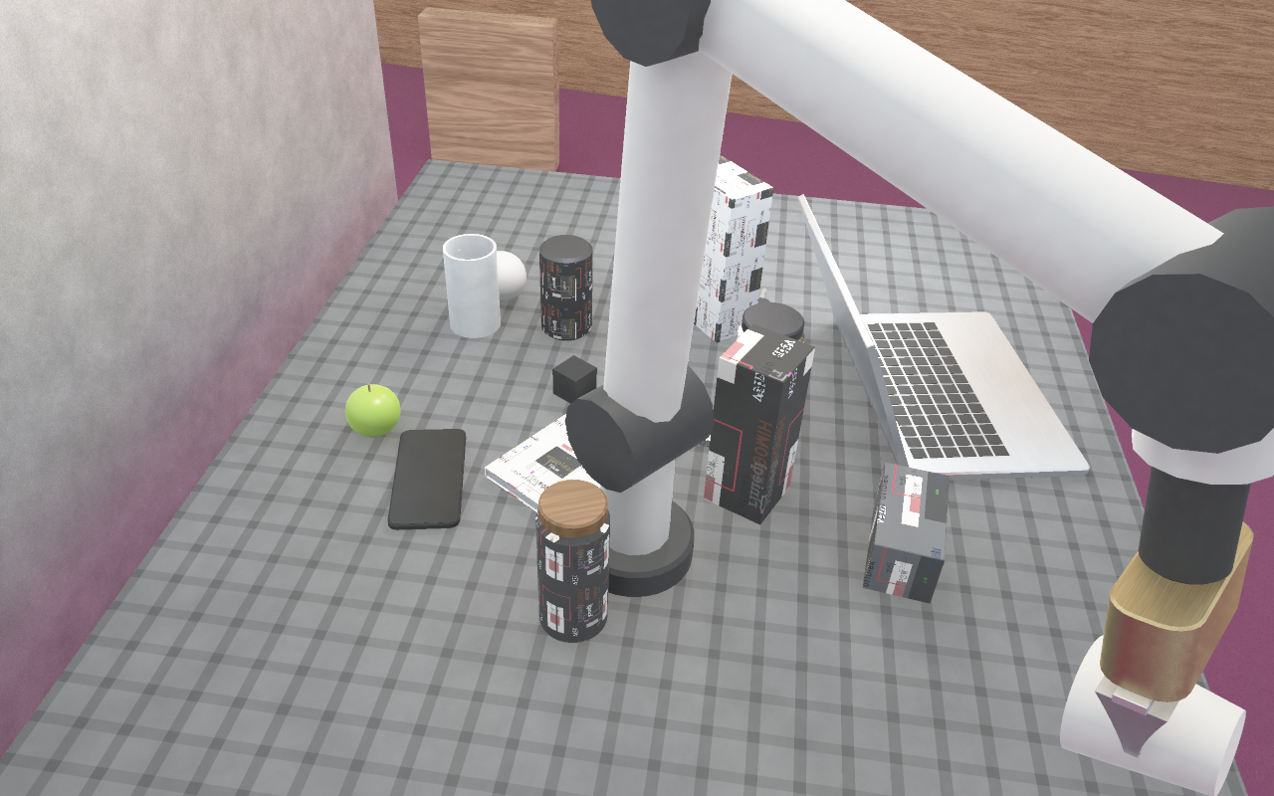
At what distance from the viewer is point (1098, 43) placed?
3.07 m

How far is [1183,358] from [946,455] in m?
0.67

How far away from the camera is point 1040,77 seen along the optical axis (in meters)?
3.17

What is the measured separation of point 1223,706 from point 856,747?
32.1 centimetres

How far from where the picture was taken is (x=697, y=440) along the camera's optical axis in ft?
2.92

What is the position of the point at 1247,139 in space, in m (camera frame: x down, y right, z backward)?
(-0.811, 1.918, -3.122)

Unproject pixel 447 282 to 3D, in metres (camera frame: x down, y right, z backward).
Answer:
(-0.145, -0.237, -1.241)

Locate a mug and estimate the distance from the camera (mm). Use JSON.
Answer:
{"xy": [472, 285], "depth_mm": 1225}

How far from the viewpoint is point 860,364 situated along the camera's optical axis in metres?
1.15

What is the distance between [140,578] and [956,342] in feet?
3.22

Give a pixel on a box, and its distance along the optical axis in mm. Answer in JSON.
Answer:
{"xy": [908, 533], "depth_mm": 945}

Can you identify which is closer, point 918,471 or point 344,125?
point 918,471

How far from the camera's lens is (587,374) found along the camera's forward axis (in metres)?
1.16

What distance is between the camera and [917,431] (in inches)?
45.03

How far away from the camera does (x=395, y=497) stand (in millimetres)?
1033

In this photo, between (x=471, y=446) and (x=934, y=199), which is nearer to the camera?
(x=934, y=199)

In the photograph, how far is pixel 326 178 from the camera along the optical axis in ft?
4.73

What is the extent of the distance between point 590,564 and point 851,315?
1.266 ft

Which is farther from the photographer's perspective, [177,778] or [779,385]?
[779,385]
